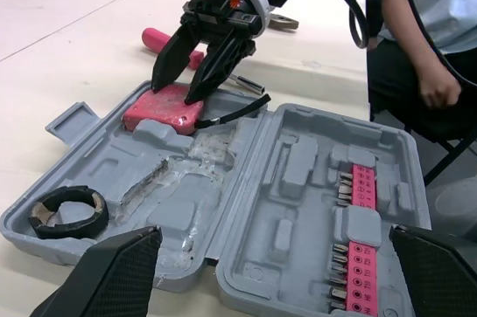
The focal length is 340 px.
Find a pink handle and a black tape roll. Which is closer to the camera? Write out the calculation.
Pink handle: pixel (155, 39), depth ≈ 40.7 cm
Black tape roll: pixel (87, 228), depth ≈ 20.2 cm
Compare the depths: 20.2 < 40.7
Closer to the camera: black tape roll
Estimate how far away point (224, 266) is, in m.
0.18
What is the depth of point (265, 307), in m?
0.17
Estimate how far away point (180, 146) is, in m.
0.27
